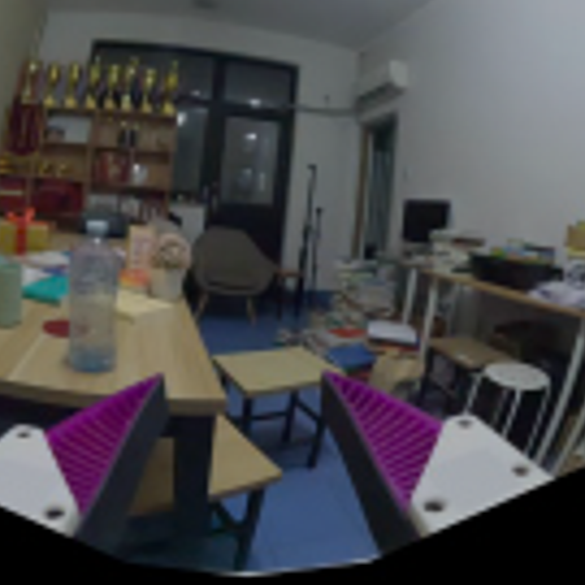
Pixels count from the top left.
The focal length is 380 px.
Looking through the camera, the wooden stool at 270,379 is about 4.1 feet away.
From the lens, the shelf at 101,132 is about 10.1 feet away.
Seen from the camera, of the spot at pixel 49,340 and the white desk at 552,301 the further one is the white desk at 552,301.
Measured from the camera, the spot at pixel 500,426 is 5.8 feet away.
